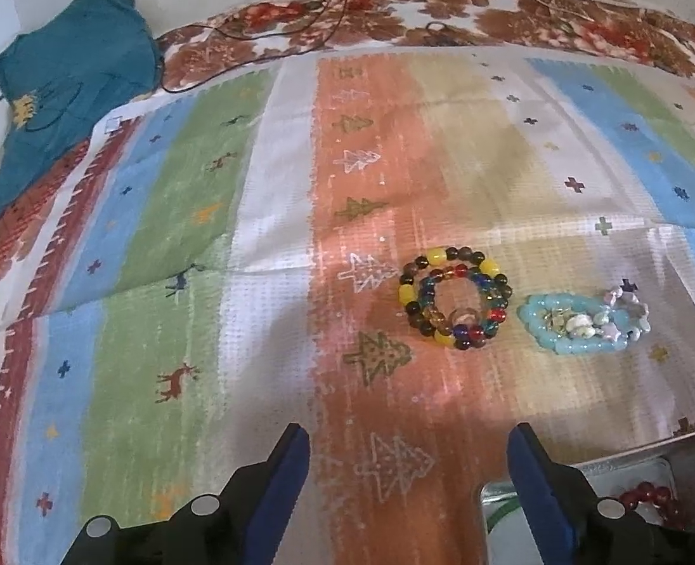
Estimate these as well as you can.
Q: Tell me how far into the scene point [647, 305] sits, measured from the camera. (Unit: centimeters) Answer in JSON.
A: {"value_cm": 22.1}
Q: what is distance of point [212, 274] to the camera
(Unit: centimeters) Answer in JSON.
A: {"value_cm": 28.7}
Q: How far is point [682, 258] from me, looking through this camera? (Unit: centimeters) Answer in JSON.
A: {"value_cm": 23.4}
Q: Find the distance between point [517, 105] and the camera. (Unit: centimeters) Answer in JSON.
A: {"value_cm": 39.4}
Q: Report the depth value at point [363, 124]. (Unit: centimeters) Answer in JSON.
A: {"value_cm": 39.0}
Q: Say the depth of point [311, 482]. (Unit: centimeters) Answer in JSON.
A: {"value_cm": 18.7}
